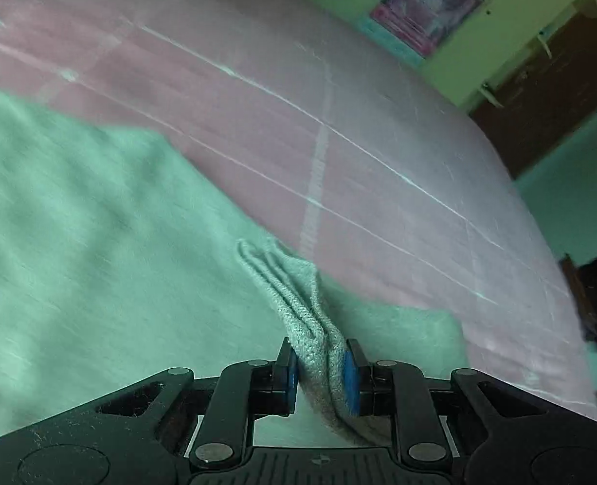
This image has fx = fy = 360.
Is the spot at x=398, y=187 further away from the camera than the spot at x=246, y=232? True or false?
True

At what distance from the camera does the spot at x=416, y=146 appear? Don't use digits.
Twenty-seven inches

At what distance from the camera does the spot at x=570, y=122 appear? Don't use digits.
Eighty-seven inches

Quick one: depth of the spot at x=117, y=140? Don't use digits.
Ten inches

Looking at this photo, what's the depth of the spot at x=421, y=90? Don't use digits.
Forty-four inches

